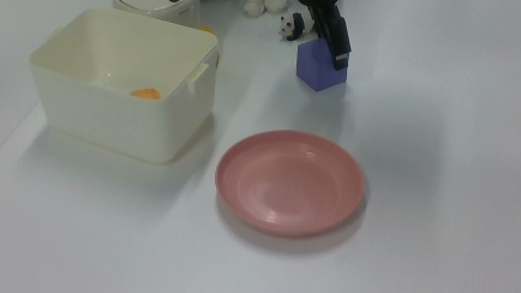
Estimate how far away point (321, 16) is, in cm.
111.0
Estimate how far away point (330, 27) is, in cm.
106.9
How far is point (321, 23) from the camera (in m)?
1.113
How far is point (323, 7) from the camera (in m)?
1.085
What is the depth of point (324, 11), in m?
1.088
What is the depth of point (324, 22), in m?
1.099
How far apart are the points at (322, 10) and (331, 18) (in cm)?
2.0
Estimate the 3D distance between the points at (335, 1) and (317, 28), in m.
0.124
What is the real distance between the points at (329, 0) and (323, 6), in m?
0.013
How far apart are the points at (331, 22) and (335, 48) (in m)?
0.042
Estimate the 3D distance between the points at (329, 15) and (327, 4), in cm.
2.1
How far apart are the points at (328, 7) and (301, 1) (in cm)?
4.1
